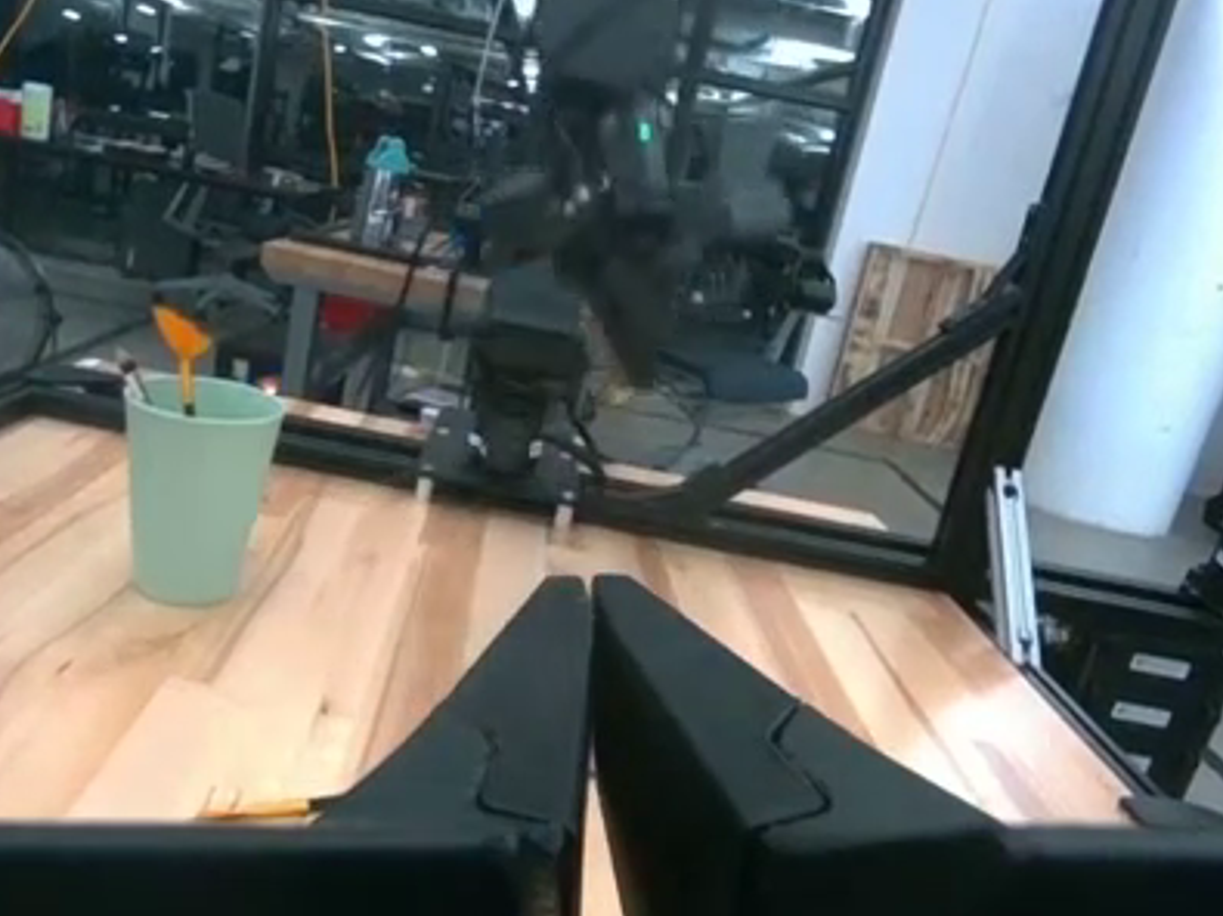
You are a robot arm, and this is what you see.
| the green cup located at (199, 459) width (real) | 6.6 centimetres |
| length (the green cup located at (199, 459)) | 12.3 centimetres |
